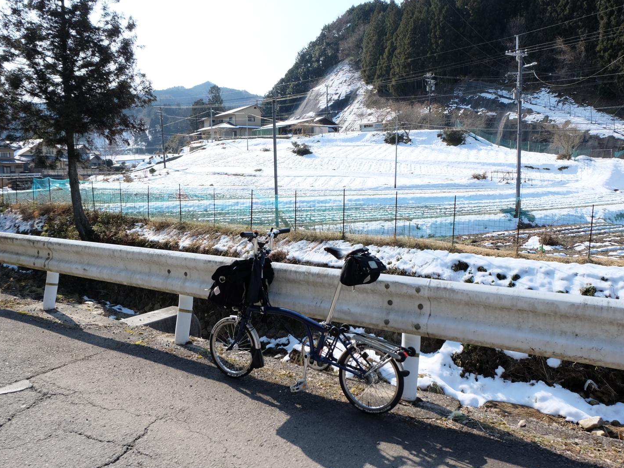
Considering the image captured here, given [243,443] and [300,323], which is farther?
[300,323]

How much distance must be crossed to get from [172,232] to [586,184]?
35447 millimetres

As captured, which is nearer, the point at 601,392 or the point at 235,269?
the point at 235,269

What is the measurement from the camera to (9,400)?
400cm

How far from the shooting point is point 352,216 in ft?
63.8

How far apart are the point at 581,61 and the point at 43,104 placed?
8321 centimetres

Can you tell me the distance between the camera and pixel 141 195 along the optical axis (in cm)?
2593

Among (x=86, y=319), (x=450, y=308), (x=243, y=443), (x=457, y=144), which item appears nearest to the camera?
(x=243, y=443)

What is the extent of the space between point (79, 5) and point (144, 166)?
5922cm

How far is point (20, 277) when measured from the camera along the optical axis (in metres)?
15.2

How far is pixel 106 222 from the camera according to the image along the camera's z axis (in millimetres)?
20326

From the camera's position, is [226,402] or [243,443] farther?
[226,402]

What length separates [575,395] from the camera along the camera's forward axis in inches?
257

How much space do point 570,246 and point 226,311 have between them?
1053 centimetres

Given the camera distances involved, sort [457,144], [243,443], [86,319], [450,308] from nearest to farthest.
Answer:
[243,443], [450,308], [86,319], [457,144]

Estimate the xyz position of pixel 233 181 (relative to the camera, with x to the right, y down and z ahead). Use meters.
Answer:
(-7.51, -5.02, 47.68)

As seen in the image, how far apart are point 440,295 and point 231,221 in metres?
14.6

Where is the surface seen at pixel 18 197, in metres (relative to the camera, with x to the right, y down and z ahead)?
(-16.21, -2.02, 27.57)

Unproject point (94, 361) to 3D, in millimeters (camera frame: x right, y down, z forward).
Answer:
(-2107, 1233, 4833)

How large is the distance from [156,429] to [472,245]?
12467 millimetres

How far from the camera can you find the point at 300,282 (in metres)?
4.68

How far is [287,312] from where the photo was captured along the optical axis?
4.33 m

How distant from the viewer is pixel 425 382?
17.9ft
